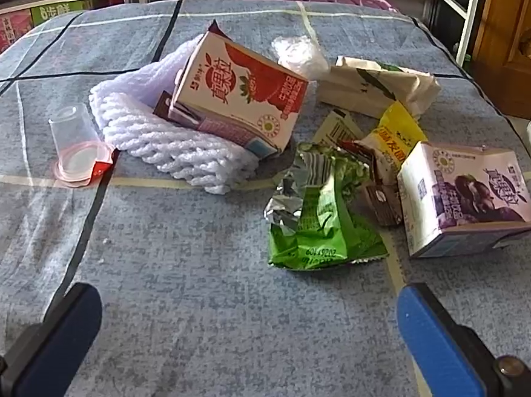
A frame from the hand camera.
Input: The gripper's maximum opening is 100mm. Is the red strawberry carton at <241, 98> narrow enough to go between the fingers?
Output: yep
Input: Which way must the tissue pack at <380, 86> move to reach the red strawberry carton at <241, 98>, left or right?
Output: left
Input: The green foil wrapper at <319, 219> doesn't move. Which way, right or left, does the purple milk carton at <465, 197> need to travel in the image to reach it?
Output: left
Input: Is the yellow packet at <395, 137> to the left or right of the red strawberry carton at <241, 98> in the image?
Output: right
